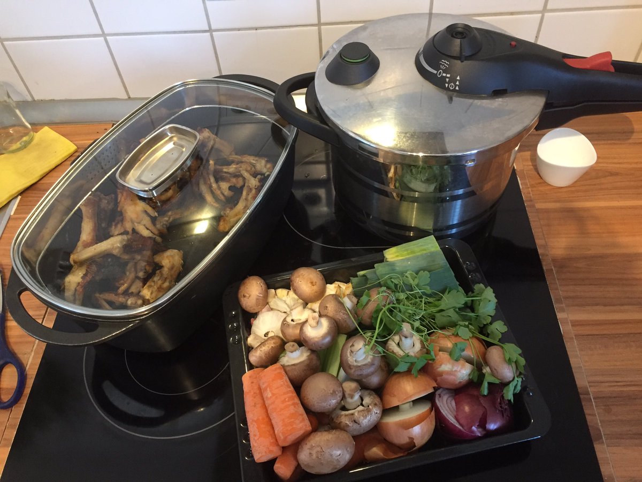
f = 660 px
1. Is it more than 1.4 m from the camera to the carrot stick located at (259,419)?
No
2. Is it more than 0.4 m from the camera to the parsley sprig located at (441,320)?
Yes
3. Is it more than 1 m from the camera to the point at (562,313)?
No
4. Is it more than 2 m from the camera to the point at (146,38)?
No
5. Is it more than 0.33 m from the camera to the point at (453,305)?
Yes
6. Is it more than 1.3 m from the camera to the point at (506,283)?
No
